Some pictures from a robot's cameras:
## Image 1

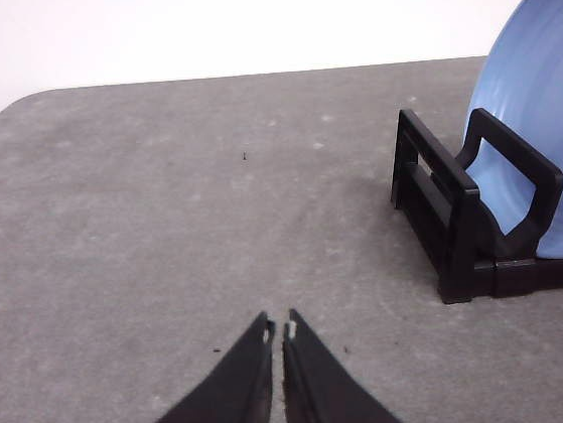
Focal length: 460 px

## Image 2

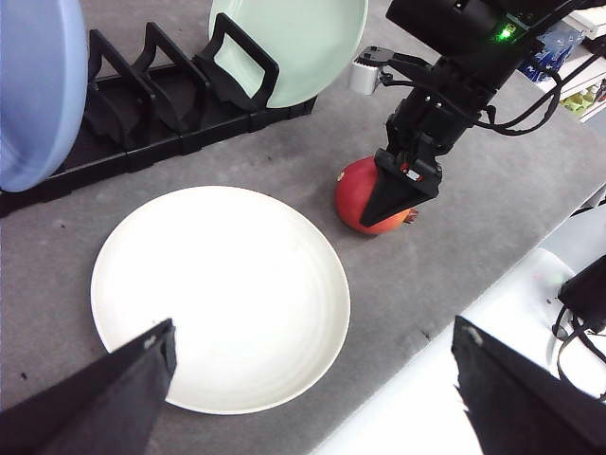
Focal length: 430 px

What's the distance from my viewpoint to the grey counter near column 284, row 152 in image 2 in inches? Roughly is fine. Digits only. 20
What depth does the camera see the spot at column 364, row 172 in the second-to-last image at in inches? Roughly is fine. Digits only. 17
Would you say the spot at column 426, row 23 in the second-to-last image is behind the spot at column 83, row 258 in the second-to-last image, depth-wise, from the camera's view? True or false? True
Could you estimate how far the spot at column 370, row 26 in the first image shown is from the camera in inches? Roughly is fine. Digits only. 26
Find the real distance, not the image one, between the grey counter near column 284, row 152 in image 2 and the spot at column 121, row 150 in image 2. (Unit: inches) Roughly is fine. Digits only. 7
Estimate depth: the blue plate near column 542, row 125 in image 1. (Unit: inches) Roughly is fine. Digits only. 13
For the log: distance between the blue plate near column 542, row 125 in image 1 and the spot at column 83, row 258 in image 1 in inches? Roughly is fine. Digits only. 14
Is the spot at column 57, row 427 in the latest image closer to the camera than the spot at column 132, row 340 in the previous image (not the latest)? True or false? True
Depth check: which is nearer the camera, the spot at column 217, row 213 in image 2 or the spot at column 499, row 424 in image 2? spot at column 499, row 424 in image 2
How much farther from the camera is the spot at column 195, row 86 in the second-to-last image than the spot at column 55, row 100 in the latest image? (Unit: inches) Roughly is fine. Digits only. 16
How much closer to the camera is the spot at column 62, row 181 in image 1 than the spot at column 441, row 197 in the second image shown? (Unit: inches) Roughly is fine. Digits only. 4
